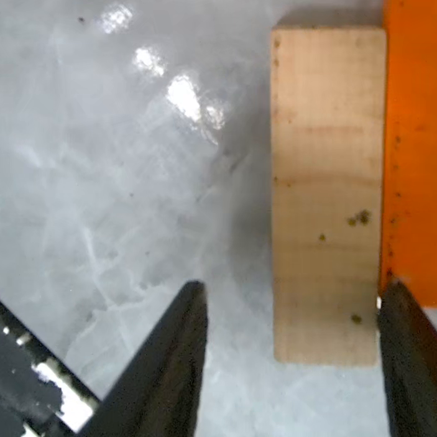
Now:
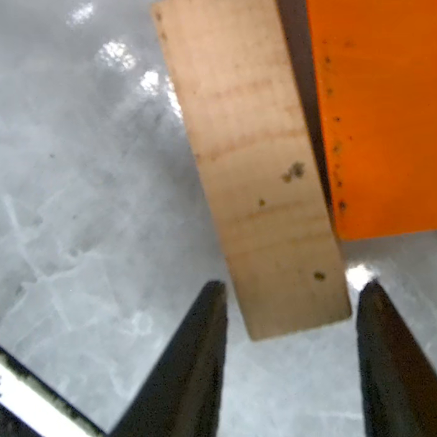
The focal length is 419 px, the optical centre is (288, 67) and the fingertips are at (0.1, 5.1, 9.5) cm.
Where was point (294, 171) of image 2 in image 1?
[360, 217]
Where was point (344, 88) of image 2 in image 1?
[409, 167]
